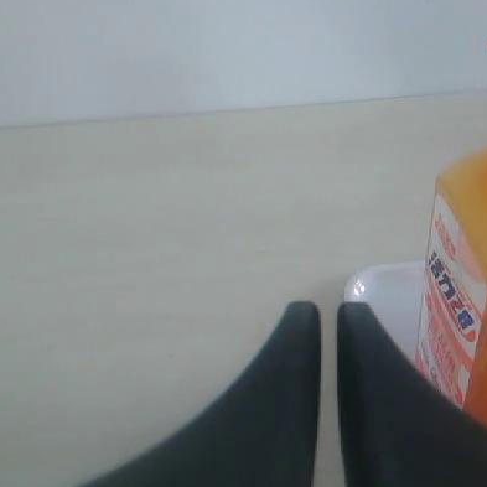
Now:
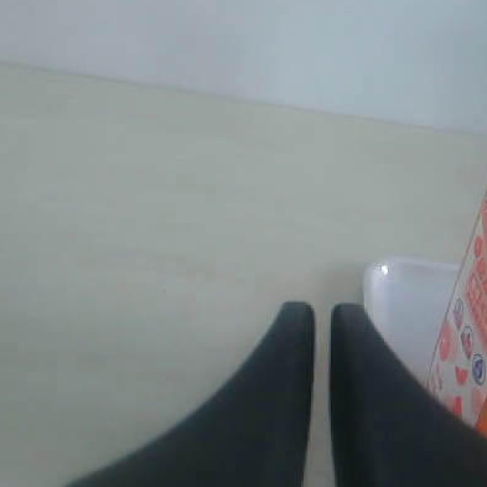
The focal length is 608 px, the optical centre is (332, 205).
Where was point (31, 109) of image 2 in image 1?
[0, 180]
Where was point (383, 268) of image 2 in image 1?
[360, 285]
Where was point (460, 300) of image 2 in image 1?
[424, 339]
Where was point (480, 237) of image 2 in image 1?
[428, 294]
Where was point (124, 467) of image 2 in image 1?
on the gripper
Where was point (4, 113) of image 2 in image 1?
out of view
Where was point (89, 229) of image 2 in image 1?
[87, 306]
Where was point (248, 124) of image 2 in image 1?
[209, 140]
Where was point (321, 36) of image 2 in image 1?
[259, 38]
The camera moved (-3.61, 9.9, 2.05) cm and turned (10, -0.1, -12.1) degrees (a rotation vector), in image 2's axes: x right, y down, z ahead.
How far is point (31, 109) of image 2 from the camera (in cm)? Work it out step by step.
Match in image 1: (0, 180)
Lens distortion: too large to triangulate
Depth ~ 55.7 cm
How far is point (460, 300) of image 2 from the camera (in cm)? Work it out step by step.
Match in image 1: (424, 339)
Lens distortion: small
Corrected for the turn = (424, 339) rotated by (-10, 0.1, 12.1) degrees = (387, 473)
Parallax in y = 473 - 300 = 173 px
Pixels from centre = 473 - 205 = 268 px
Depth = (focal length * move down - pixels from centre * move ahead) / parallax = (608 * 9.9 - 268 * 2.05) / 173 = (6019.2 - 549.4) / 173 = 5469.8 / 173 = 31.6 cm
